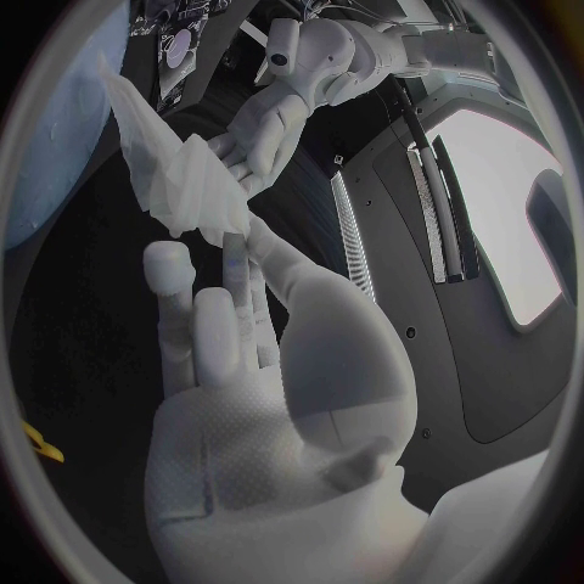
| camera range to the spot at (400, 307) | 1.2 meters |
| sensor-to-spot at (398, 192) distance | 1.5 meters |
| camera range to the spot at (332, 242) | 1.6 meters |
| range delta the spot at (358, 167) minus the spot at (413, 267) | 1.0 meters |
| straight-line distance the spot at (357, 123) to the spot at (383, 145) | 0.5 meters |
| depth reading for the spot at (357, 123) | 2.0 meters |
